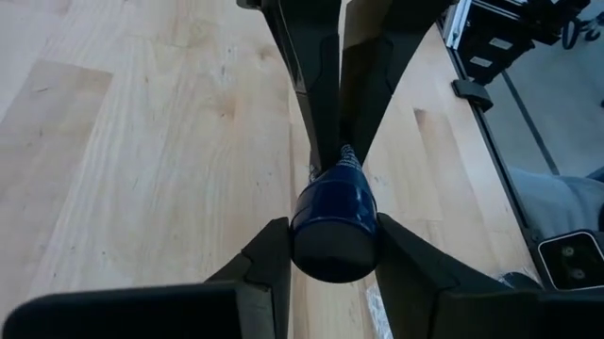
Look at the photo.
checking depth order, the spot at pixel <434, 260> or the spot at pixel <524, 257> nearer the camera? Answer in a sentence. The spot at pixel <434, 260> sits closer.
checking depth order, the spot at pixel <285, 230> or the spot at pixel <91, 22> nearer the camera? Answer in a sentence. The spot at pixel <285, 230> sits closer.
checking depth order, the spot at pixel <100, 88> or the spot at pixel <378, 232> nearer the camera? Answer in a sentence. The spot at pixel <378, 232> sits closer.
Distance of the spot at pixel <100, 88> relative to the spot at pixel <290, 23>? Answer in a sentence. The distance is about 19.6 cm.
